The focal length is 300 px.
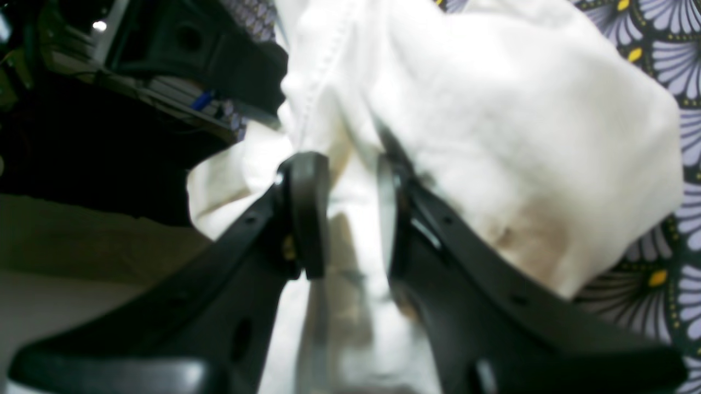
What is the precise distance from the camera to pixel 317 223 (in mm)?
91

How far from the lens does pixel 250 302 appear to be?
74 millimetres

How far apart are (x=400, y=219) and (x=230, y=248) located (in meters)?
0.048

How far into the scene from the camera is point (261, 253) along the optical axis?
0.259 ft

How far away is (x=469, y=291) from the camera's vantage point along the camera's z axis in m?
0.063

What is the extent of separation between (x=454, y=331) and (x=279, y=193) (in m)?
0.062

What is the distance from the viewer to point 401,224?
3.55 inches

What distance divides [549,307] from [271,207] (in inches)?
2.82

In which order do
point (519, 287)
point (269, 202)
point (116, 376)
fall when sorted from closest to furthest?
1. point (116, 376)
2. point (519, 287)
3. point (269, 202)

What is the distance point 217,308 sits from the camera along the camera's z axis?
0.059m

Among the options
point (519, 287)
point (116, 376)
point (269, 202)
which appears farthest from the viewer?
point (269, 202)

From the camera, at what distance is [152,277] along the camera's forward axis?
1.222 meters

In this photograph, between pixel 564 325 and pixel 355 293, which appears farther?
pixel 355 293

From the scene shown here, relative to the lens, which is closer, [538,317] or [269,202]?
[538,317]

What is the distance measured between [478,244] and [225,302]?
59 mm

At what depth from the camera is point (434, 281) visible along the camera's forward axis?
79 mm

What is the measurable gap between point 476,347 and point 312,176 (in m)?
0.060

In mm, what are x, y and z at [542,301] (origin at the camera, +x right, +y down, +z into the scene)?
(36, 20, 56)

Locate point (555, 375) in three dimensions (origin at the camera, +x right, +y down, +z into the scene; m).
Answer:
(0.027, 0.023, 0.039)

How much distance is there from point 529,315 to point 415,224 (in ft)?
0.130

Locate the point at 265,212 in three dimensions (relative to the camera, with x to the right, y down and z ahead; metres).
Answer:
(-0.025, 0.004, 0.087)

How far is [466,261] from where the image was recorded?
67 millimetres

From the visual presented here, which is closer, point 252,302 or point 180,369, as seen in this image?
point 180,369
